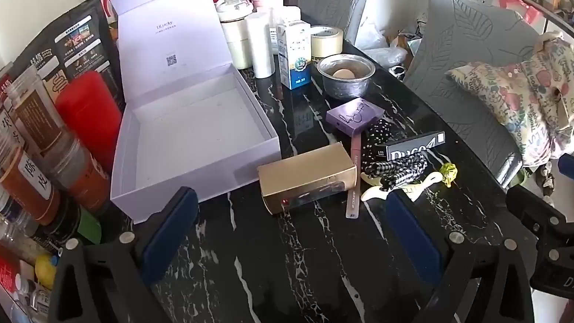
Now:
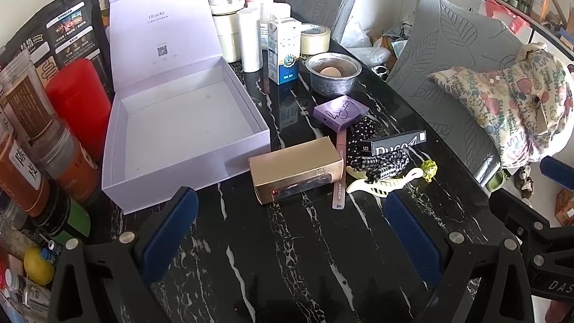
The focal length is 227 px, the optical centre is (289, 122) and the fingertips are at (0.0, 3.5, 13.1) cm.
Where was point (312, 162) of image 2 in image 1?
[323, 170]
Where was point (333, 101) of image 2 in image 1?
[347, 105]
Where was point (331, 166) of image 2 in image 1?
[343, 174]
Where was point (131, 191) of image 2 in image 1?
[140, 200]
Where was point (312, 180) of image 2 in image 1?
[324, 189]
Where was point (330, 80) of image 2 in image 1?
[343, 82]
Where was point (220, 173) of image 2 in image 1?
[230, 182]
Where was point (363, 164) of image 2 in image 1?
[378, 170]
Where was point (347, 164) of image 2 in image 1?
[361, 170]
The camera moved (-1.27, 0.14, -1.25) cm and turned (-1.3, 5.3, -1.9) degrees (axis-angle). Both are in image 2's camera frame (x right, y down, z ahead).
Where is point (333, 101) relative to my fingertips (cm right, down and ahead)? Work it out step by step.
Same point in image 1: (347, 105)
Lens distortion: small
Corrected for the turn = (347, 105) rotated by (1.3, -5.3, 1.9) degrees = (326, 102)
Shift in x = 326 - 333 = -7 px, too small to triangulate
Depth ≈ 35.7 cm
Right of the camera ≈ 7.1 cm
Down from the camera ≈ -3.4 cm
From the fingertips = (right, down, depth) - fingertips = (7.1, -3.4, 35.7) - (0.0, 3.5, 13.1) = (7.1, -6.9, 22.6) cm
Would the fingertips close on that exact spot? no
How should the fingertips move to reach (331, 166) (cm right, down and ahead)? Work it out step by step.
Same point in image 1: (343, 174)
Lens distortion: too large to triangulate
Depth ≈ 24.2 cm
Right of the camera ≈ 4.6 cm
Down from the camera ≈ 4.8 cm
From the fingertips = (right, down, depth) - fingertips = (4.6, 4.8, 24.2) - (0.0, 3.5, 13.1) = (4.6, 1.3, 11.1) cm
Would the fingertips close on that exact spot? no
